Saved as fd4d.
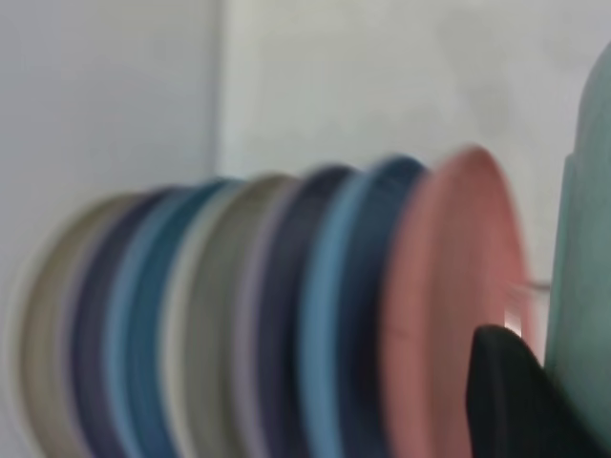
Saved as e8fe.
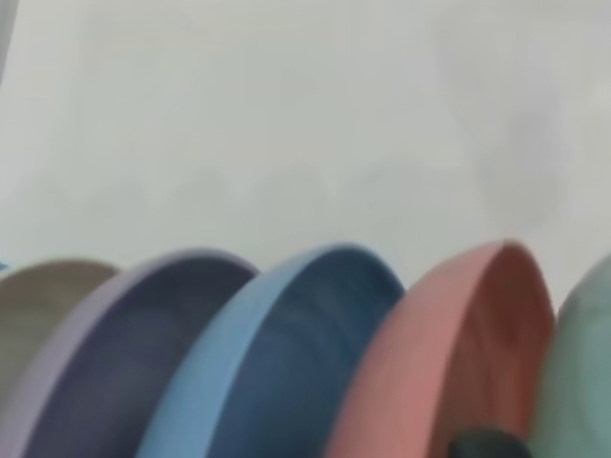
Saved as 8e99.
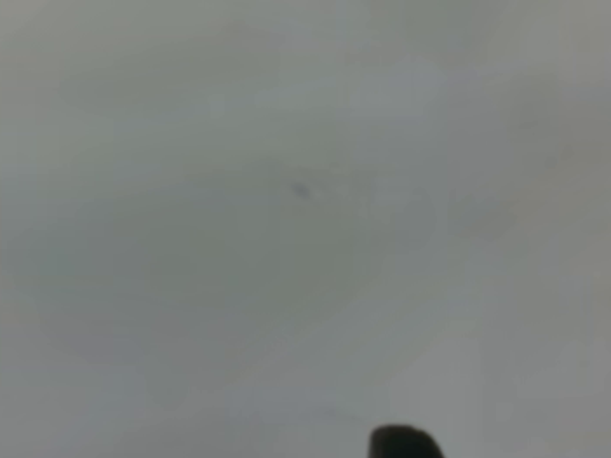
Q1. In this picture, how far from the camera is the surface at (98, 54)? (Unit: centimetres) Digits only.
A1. 45

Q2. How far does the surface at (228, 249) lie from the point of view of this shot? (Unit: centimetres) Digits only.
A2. 41

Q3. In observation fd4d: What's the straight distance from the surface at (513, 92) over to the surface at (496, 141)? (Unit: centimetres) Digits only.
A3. 3

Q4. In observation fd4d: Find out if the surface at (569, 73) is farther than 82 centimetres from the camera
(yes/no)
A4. No

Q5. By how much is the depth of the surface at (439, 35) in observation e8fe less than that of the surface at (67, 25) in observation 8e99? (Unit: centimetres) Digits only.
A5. 7

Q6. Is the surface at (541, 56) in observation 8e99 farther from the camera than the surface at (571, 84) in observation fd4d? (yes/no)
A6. Yes

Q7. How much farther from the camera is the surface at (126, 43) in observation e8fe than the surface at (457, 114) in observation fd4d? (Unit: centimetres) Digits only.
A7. 7

